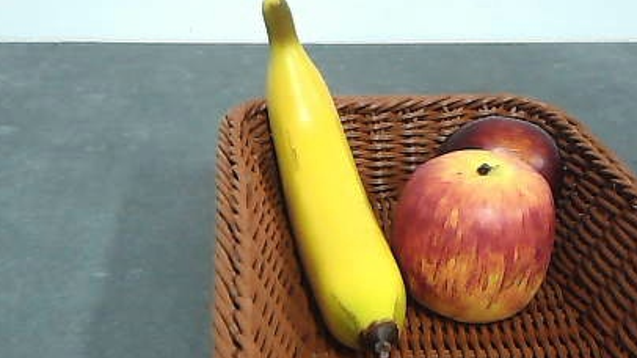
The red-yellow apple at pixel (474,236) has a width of 7 centimetres.
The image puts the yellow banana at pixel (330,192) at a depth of 33 centimetres.
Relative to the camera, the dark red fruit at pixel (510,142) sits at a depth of 35 centimetres.
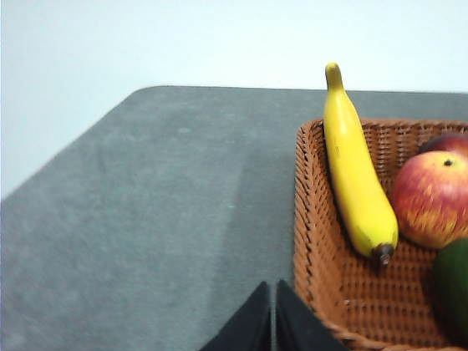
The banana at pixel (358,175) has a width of 4 centimetres.
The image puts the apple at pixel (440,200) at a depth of 28 centimetres.
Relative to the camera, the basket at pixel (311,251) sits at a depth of 23 centimetres.
